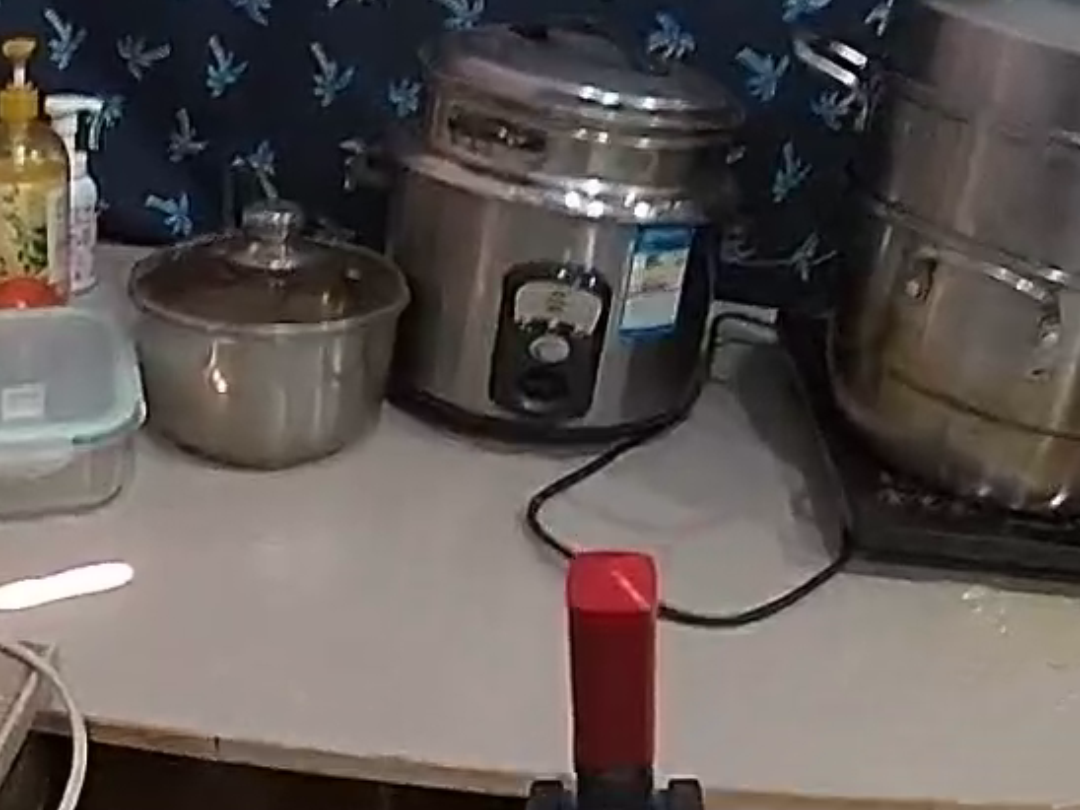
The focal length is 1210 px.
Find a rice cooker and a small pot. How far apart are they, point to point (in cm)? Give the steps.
Rice cooker: at (562, 184), depth ~ 75.2 cm
Small pot: at (267, 326), depth ~ 71.9 cm
Difference in the image plane ~ 20.3 cm
Depth difference = 75.2 - 71.9 = 3.3 cm
Total distance = sqrt(difference in the image plane**2 + depth difference**2) = sqrt(20.3**2 + 3.3**2) = 20.6 cm
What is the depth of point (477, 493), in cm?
78.3
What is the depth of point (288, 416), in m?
0.761
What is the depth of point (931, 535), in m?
0.767
